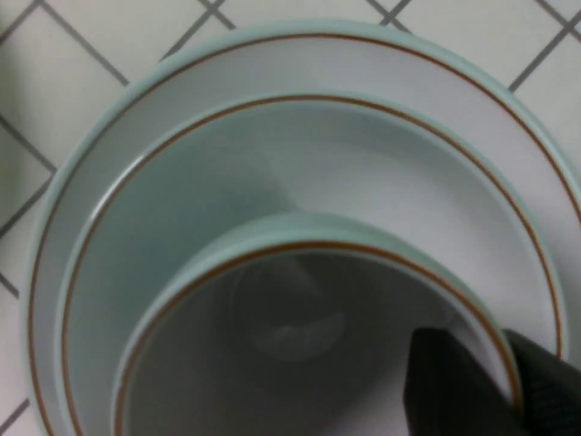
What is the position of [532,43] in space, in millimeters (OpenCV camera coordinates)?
(85, -61, 199)

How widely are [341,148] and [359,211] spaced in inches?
0.91

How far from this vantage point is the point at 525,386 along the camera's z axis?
88mm

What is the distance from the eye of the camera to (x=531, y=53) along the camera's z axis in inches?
7.83

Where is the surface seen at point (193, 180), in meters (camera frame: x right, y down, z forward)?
(-0.028, -0.011, 0.155)

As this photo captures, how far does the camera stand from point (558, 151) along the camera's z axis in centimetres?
17.6

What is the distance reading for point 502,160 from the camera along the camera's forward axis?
0.582 ft

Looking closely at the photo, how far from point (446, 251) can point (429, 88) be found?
52 millimetres

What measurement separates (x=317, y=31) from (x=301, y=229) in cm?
6.3

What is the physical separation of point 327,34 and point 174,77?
2.00 inches

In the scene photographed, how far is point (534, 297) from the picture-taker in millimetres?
169

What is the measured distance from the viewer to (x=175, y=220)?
15.7 cm

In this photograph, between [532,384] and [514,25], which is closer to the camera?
[532,384]

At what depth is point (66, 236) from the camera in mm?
172

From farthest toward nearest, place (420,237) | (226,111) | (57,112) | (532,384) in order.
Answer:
(57,112)
(420,237)
(226,111)
(532,384)

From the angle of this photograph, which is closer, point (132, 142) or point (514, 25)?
point (132, 142)

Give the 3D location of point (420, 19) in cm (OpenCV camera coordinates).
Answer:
(4.6, -7.0, 19.9)

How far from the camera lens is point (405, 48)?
0.18 meters

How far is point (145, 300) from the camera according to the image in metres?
0.16

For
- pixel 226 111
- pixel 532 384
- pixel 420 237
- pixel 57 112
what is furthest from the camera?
pixel 57 112

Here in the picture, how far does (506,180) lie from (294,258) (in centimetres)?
7.1

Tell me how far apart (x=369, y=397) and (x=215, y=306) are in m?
0.06

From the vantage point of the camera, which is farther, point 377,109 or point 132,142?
point 132,142
